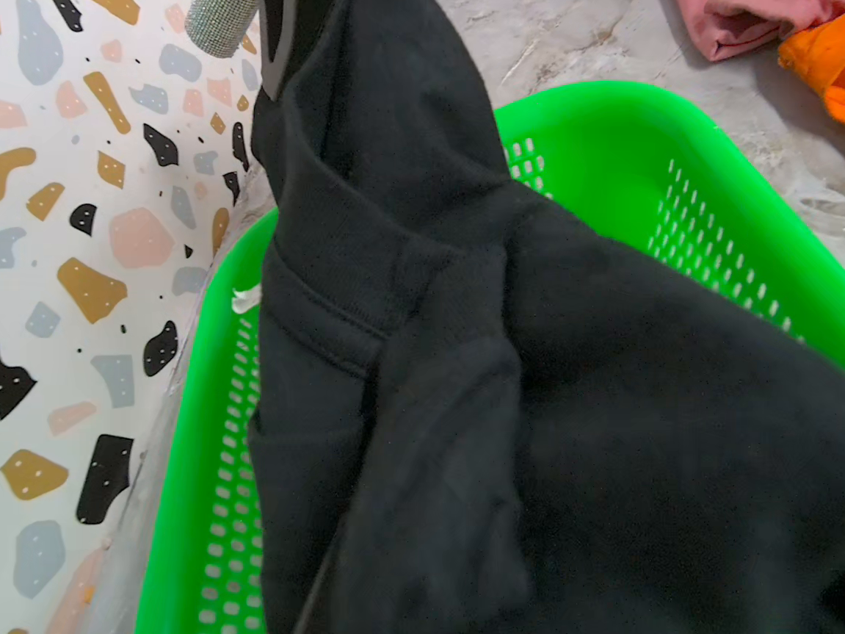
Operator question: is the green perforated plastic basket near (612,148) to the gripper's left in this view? no
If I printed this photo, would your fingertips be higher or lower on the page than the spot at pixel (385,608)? higher
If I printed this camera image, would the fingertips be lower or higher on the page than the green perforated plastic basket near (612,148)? lower
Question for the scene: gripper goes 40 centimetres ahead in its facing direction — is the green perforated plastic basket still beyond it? no
